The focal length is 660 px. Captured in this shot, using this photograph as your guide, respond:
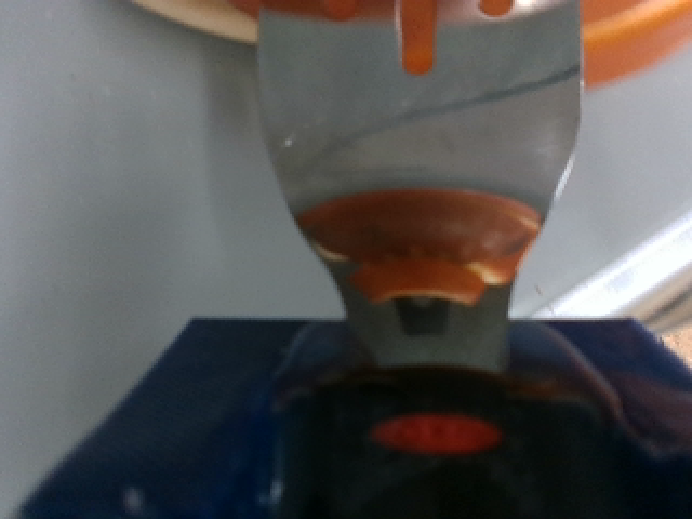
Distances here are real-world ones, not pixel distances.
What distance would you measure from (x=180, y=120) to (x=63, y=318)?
5.0 cm

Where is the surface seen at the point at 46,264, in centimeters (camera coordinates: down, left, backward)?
(0.1, 6.7, -14.4)

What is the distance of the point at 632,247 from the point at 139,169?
0.110 meters

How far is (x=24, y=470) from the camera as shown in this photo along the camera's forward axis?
0.450 ft

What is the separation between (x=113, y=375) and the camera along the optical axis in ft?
0.461

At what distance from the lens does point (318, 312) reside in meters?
0.143

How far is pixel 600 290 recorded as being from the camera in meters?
0.144

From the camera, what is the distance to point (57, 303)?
143 millimetres

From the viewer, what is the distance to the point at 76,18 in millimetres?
154

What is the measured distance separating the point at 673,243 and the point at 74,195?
0.433 ft

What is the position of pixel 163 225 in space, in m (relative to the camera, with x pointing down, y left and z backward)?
(-0.007, 0.043, -0.146)

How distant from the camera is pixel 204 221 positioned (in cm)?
14.6

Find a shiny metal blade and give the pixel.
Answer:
(418, 163)

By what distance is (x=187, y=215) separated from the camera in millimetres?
146

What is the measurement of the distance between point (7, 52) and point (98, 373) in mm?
77
